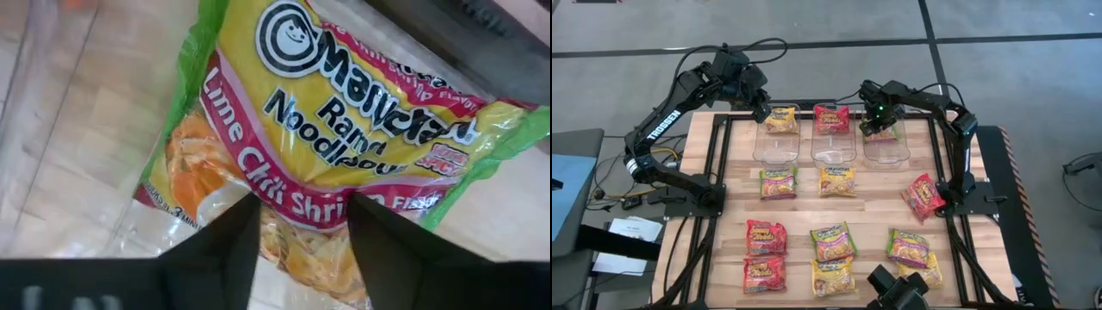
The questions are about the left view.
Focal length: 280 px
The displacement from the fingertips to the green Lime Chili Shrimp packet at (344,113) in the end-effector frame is 1.0 cm right, 3.8 cm up and 0.8 cm back.
